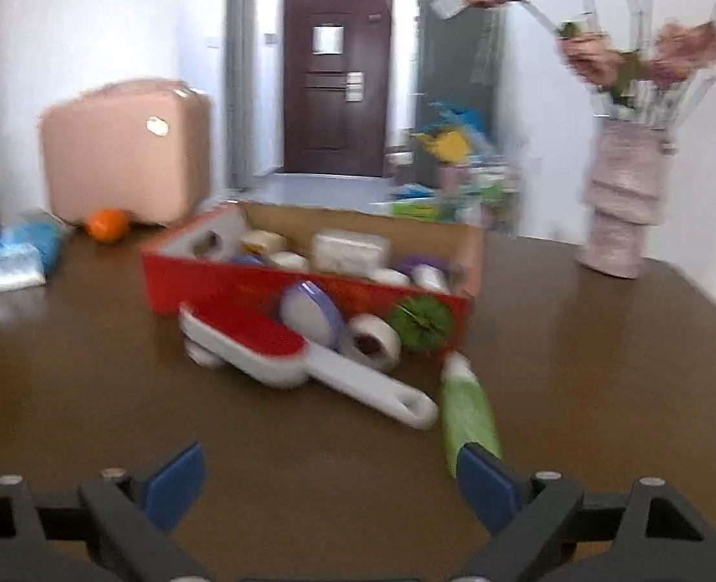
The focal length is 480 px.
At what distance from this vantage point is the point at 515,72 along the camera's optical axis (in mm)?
2376

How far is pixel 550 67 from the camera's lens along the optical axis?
174.0cm

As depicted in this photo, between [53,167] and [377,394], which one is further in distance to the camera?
[53,167]

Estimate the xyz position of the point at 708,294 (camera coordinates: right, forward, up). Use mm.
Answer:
(605, 663, 11)

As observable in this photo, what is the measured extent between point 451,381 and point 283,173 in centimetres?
500.7

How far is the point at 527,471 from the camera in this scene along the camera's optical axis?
0.302 metres

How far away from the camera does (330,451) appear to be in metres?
0.315

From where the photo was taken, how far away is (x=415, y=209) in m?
2.986

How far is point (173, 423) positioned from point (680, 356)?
531 millimetres

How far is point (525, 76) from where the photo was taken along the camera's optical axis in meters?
2.168

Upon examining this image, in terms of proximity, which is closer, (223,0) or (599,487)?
(599,487)

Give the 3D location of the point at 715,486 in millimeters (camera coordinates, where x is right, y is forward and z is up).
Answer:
(288, 277, -145)

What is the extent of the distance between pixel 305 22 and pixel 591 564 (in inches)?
204.92

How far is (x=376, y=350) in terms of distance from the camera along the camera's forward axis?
1.322 feet

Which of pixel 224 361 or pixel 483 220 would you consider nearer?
pixel 224 361

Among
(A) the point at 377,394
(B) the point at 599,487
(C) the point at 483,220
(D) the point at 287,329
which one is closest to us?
(B) the point at 599,487

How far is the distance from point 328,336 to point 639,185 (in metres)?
0.523

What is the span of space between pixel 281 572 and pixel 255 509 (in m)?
0.049

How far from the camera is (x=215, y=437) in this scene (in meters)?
0.318

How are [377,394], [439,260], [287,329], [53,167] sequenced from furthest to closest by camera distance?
[53,167] → [439,260] → [287,329] → [377,394]

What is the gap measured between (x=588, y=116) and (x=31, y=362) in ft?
5.177

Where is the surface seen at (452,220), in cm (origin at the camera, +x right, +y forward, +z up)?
(52.5, 262.4, 40.0)

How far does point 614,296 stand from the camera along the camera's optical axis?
602 millimetres
